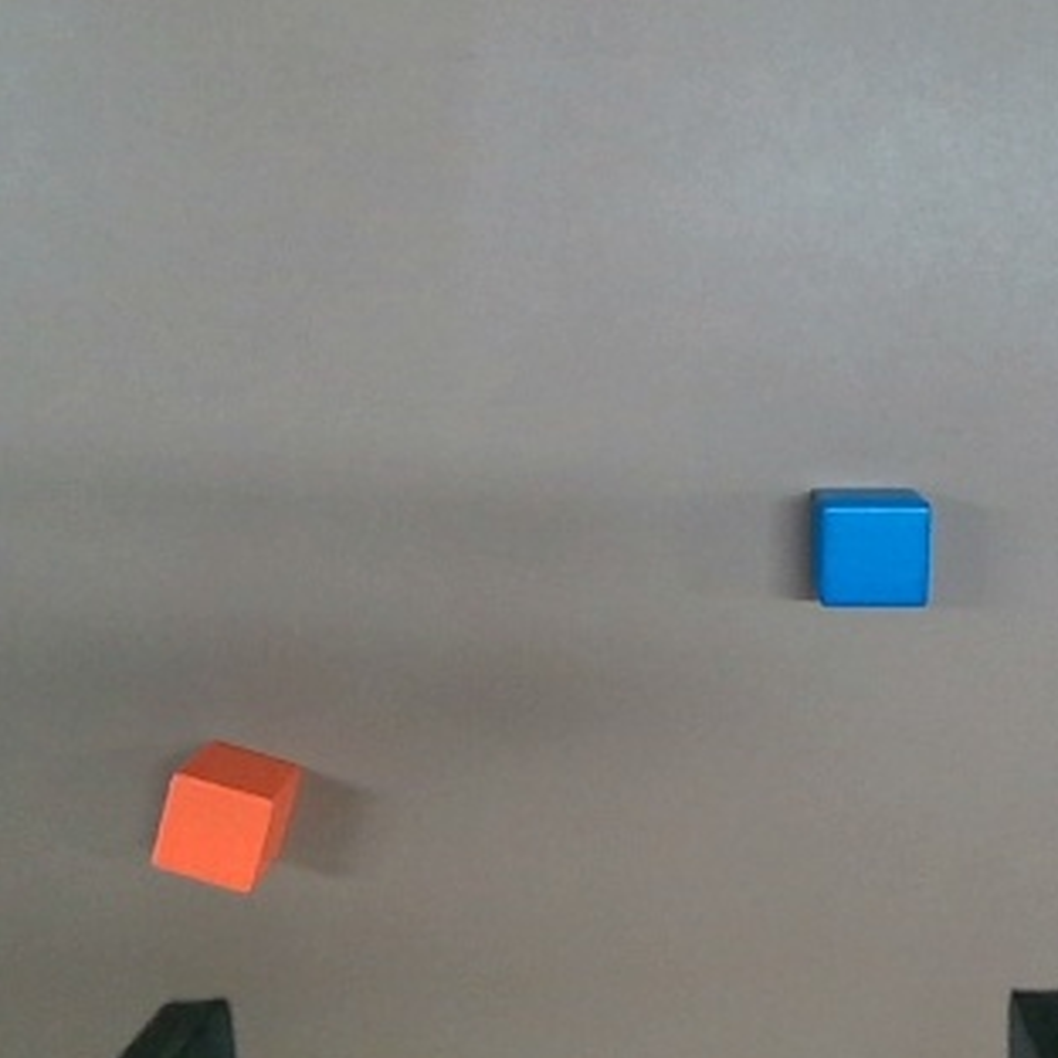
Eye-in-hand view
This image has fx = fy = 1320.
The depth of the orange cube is 62.1 centimeters.
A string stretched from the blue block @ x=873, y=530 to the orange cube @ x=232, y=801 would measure 32.8 centimeters.
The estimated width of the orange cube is 5.7 centimeters.
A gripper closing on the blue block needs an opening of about 5.2 centimeters.
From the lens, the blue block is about 59.9 centimeters away.
